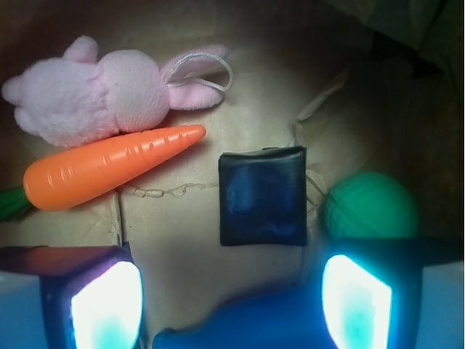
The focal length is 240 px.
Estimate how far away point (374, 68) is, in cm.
12.8
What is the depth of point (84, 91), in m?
0.097
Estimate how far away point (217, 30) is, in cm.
12.8
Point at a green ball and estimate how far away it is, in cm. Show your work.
Position in the image: (370, 205)
Edges: (325, 205), (415, 205)
Apparent span = 415 - 325 = 90 px
Real span ~ 3.8 cm
Depth = focal length * real span / apparent span = 240 * 3.8 / 90 = 10.1 cm
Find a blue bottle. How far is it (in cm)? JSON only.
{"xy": [248, 329], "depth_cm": 11.0}
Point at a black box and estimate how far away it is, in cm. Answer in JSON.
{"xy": [263, 195], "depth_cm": 11.1}
